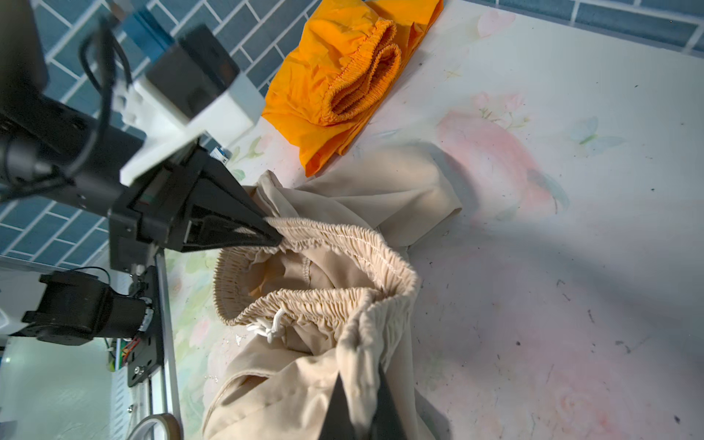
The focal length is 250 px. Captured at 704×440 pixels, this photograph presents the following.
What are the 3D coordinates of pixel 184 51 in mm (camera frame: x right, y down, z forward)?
(-76, -73, 108)

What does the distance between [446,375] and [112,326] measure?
1.619 ft

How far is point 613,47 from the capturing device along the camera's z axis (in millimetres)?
281

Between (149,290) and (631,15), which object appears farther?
(149,290)

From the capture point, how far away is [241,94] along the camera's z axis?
11.8cm

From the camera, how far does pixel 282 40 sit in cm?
55.6

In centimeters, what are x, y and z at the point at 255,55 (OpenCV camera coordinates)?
(-22.4, -35.7, 54.7)

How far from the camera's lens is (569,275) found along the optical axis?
22.2cm

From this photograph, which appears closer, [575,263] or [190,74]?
[190,74]

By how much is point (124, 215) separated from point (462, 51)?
44.4cm

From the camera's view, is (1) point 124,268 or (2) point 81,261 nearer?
(1) point 124,268

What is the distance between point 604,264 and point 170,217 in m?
0.33

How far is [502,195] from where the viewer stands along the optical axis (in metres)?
0.27

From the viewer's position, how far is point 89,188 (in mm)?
138

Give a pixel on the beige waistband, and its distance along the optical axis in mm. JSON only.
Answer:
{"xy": [323, 235], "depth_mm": 192}

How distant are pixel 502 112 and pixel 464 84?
0.243ft

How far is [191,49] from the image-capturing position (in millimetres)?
109

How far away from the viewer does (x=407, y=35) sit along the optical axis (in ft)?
1.28
